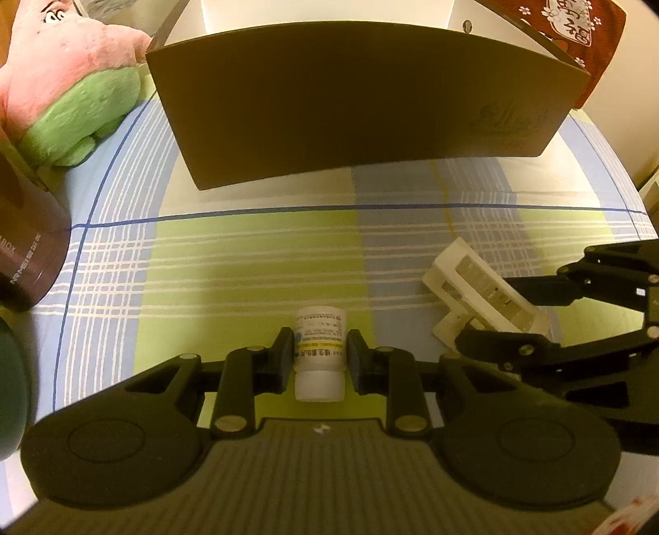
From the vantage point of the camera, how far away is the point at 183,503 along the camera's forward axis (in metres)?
0.035

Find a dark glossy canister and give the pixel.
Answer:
[29,255]

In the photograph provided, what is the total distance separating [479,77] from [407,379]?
19.8 cm

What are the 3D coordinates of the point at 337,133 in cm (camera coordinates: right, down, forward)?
(1.1, -8.7, 19.7)

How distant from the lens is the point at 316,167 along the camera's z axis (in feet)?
0.735

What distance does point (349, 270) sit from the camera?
193mm

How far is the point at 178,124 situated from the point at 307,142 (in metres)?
0.086

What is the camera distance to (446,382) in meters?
0.083

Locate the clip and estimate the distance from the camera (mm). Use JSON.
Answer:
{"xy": [473, 283], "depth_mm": 168}

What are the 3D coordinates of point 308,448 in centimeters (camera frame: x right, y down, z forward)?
(-0.3, 3.7, 5.3)

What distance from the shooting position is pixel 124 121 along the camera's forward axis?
0.844 feet

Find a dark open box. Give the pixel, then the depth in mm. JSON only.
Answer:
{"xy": [350, 115], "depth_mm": 183}

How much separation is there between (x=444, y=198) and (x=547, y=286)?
0.109 meters

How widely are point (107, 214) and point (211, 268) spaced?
0.116 m

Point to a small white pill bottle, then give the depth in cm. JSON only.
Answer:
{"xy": [319, 329], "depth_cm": 14.4}

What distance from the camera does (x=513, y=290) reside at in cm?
15.7

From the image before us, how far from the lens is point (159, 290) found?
181 millimetres

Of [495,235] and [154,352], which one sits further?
[495,235]

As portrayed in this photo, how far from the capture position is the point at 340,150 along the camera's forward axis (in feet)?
0.695
